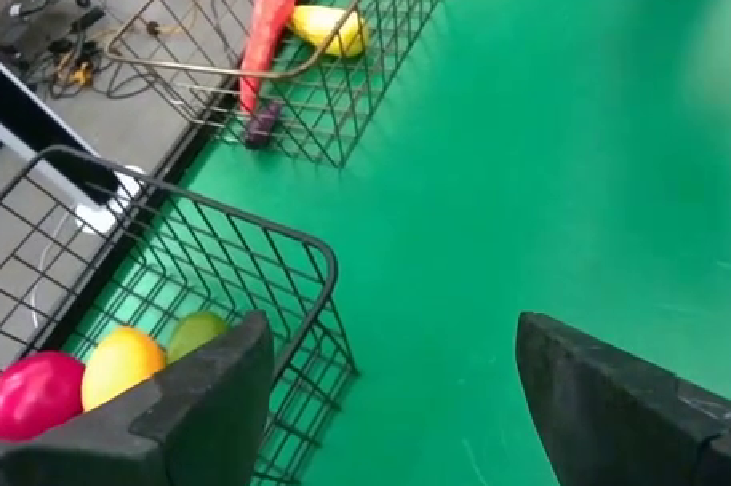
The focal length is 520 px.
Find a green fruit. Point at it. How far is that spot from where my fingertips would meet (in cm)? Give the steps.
Where the fingertips would meet: at (398, 333), depth ≈ 11.0 cm
Green fruit: at (202, 326), depth ≈ 35.2 cm
Ahead = object depth - fingertip depth = 35.2 - 11.0 = 24.2 cm
Right of the fingertips ≈ -11.1 cm
Down from the fingertips ≈ 3.8 cm
Distance = sqrt(ahead^2 + right^2 + down^2) = sqrt(24.2^2 + (-11.1)^2 + 3.8^2) = 26.9 cm
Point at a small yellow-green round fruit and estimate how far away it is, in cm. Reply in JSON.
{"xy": [127, 358], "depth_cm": 34.1}
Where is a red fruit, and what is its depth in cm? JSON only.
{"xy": [34, 403], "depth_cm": 34.1}
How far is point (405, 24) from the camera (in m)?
0.518
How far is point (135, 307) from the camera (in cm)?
43.5
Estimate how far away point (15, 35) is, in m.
2.794
